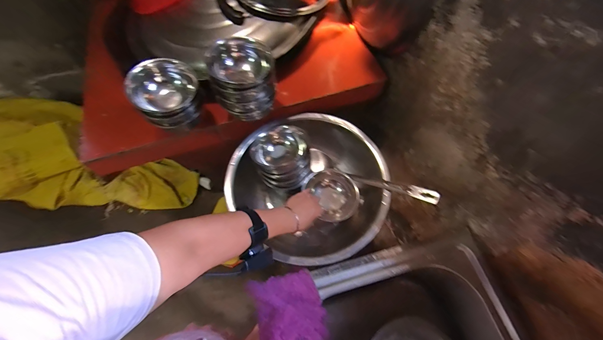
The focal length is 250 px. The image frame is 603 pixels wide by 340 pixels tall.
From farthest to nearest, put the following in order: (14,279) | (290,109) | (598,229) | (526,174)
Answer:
1. (290,109)
2. (526,174)
3. (598,229)
4. (14,279)

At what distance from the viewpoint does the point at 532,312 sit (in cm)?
47.1

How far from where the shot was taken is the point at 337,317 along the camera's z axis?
2.237 ft

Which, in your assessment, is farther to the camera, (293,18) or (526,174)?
(293,18)

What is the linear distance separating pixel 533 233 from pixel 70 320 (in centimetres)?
60.6

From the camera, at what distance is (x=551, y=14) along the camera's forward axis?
0.317 m

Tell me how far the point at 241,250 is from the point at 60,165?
1.252 metres

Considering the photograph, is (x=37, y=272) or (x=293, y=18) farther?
(x=293, y=18)

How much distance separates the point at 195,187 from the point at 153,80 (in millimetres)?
917

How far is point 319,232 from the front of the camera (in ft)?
2.128

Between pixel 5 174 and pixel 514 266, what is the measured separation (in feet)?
5.844

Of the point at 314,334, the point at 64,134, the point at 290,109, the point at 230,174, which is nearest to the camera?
the point at 314,334

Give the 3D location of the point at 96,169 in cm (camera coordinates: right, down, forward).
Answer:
(-50.6, -0.2, 62.5)

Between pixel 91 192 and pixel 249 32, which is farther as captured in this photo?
pixel 91 192

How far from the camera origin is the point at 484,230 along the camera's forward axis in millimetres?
526

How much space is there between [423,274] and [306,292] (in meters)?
0.355

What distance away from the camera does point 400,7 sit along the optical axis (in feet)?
1.788

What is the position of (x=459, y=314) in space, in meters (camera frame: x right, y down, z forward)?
(0.376, 0.342, 0.602)

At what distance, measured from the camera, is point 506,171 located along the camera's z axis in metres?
0.435

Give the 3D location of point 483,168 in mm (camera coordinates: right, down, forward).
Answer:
(349, -2, 487)

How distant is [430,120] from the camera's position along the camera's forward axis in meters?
0.598

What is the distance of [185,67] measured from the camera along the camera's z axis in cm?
54.6

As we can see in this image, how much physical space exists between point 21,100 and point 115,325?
156.5cm
